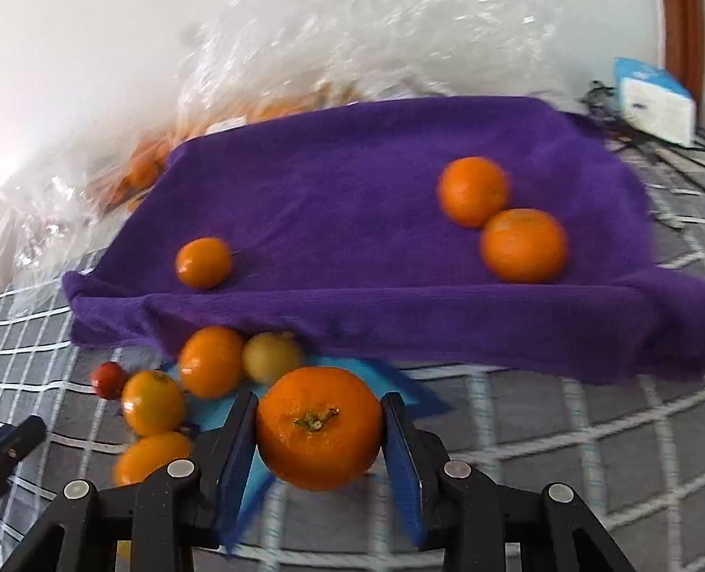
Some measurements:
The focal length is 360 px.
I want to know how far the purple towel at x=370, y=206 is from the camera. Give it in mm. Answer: approx. 227 millimeters
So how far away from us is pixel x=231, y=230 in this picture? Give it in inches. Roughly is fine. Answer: approx. 10 inches
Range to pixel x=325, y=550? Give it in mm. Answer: approx. 107 millimeters
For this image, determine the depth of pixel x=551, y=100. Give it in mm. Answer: approx. 286 millimeters
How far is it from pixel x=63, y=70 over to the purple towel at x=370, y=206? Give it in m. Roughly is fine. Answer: approx. 0.52 meters
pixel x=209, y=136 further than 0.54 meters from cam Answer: no
